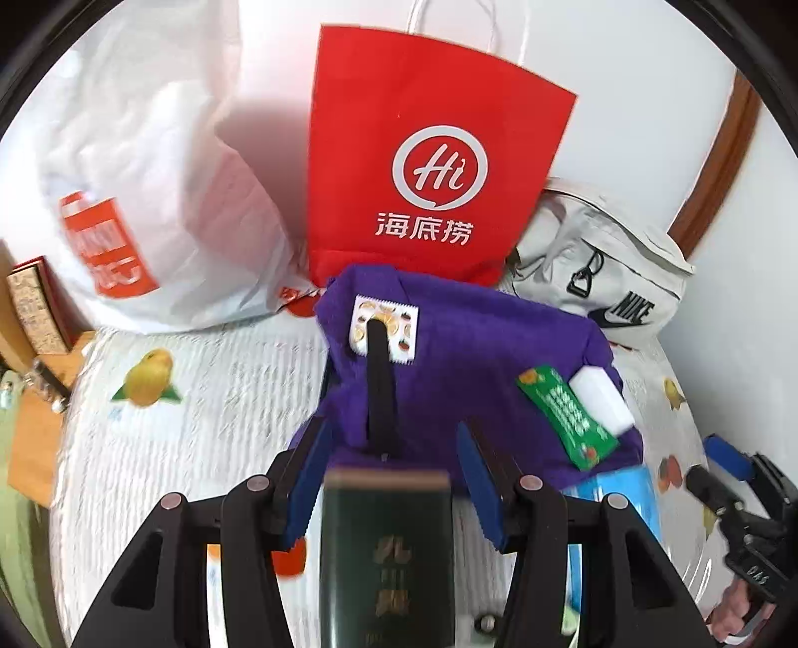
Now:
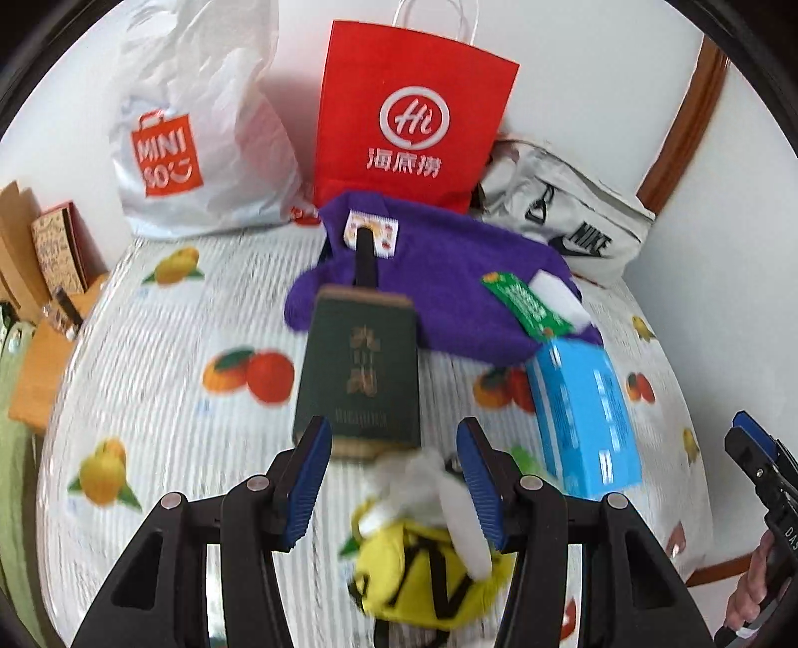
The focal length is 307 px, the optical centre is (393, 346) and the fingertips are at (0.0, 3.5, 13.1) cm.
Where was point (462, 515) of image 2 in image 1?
out of view
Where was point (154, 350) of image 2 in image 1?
[141, 498]
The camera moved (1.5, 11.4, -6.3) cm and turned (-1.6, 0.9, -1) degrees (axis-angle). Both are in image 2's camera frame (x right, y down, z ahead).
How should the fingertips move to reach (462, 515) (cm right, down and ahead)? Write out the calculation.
In image 1: out of view, so can't triangulate
Depth by eye ≈ 17.6 cm
Right of the camera ≈ 4.5 cm
Down from the camera ≈ 11.1 cm
From the fingertips = (right, down, depth) - fingertips = (4.5, 11.1, 17.6) - (0.0, 3.5, 13.1) = (4.5, 7.6, 4.5) cm
If I closed now, would that point be between the fingertips? no
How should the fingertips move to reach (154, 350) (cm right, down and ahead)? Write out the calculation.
In image 1: (141, 498)
Lens distortion: too large to triangulate
Depth by eye ≈ 22.7 cm
Right of the camera ≈ -22.8 cm
Down from the camera ≈ 0.4 cm
From the fingertips = (right, down, depth) - fingertips = (-22.8, 0.4, 22.7) - (0.0, 3.5, 13.1) = (-22.8, -3.1, 9.6) cm
If I closed now, would that point be between the fingertips? no
